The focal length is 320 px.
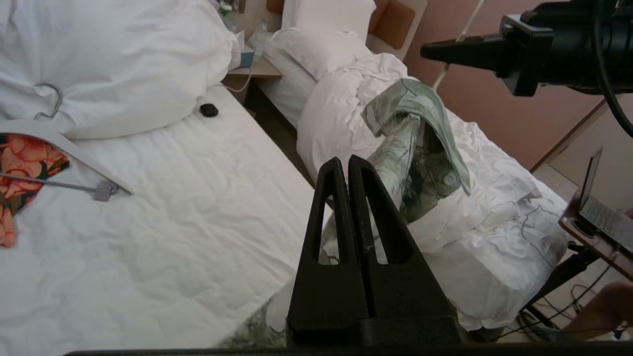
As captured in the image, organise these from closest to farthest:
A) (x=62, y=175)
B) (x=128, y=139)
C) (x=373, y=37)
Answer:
(x=62, y=175) < (x=128, y=139) < (x=373, y=37)

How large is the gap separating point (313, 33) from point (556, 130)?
2.061 meters

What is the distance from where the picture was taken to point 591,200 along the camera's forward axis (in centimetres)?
133.5

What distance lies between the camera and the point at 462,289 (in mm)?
1211

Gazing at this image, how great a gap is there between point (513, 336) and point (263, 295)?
1605 millimetres

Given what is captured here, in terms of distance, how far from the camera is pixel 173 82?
2.996 feet

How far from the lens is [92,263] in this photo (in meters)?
0.618

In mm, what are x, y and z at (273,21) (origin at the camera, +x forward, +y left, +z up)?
(2035, 276, 1041)

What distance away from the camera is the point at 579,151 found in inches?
132.47

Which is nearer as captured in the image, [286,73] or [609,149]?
[286,73]

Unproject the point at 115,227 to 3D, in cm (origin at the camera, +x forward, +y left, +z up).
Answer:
(69.0, 43.5, -9.4)

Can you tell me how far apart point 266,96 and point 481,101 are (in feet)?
5.930

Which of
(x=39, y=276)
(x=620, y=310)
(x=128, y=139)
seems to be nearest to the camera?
(x=39, y=276)

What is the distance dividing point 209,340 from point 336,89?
1.227 m

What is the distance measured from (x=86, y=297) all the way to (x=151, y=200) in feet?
0.865

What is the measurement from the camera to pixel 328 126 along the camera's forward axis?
1462 mm

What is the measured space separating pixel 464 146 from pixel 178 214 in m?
1.240

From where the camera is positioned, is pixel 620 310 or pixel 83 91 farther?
pixel 620 310

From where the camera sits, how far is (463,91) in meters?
2.662

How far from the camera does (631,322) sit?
1.327 m

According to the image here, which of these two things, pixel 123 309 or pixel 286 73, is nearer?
pixel 123 309

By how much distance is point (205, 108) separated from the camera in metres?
1.099

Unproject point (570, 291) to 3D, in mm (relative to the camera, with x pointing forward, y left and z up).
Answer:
(2065, -1661, -705)
